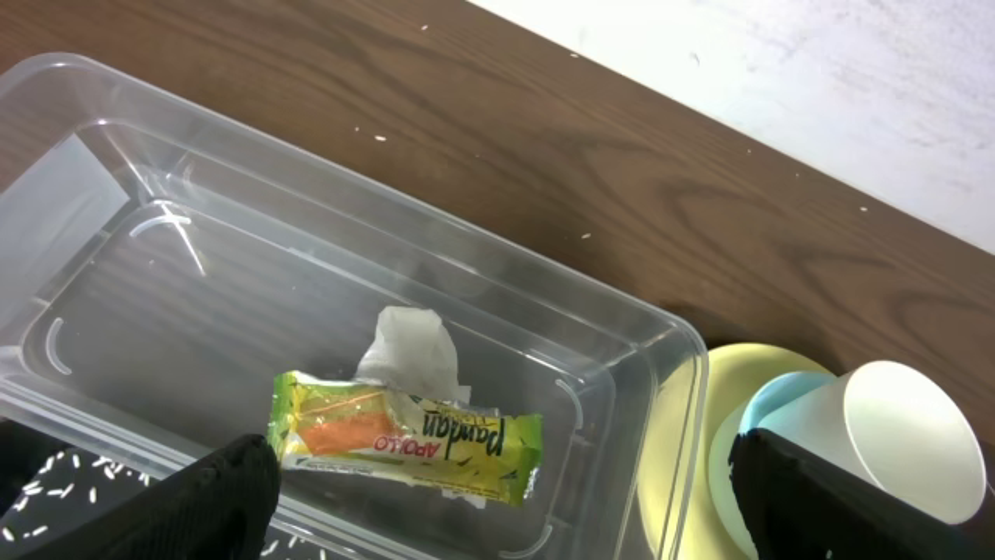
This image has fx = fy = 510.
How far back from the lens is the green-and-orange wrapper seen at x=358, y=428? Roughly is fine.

Approximately 0.24 metres.

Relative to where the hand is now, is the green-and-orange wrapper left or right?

Left, I think.

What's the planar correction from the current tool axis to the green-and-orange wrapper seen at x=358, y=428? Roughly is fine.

You'd move 0.07 metres to the left and 0.10 metres down.

